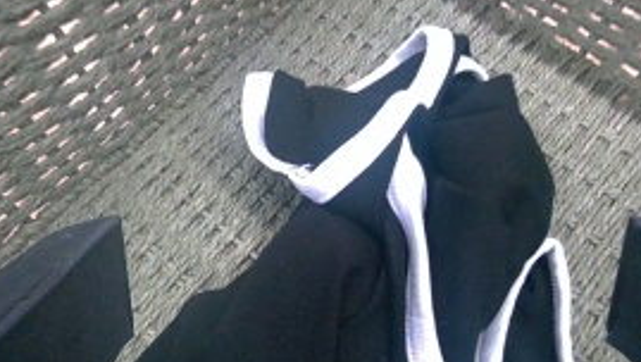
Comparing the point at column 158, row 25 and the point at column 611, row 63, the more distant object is the point at column 611, row 63.
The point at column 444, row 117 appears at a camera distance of 193 mm.
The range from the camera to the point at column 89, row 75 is 191 mm.
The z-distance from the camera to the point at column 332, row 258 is 147 mm.
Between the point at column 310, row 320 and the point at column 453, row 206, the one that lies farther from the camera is the point at column 453, row 206.
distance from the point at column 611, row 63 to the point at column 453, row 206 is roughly 152 mm
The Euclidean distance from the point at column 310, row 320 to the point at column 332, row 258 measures 19 mm.
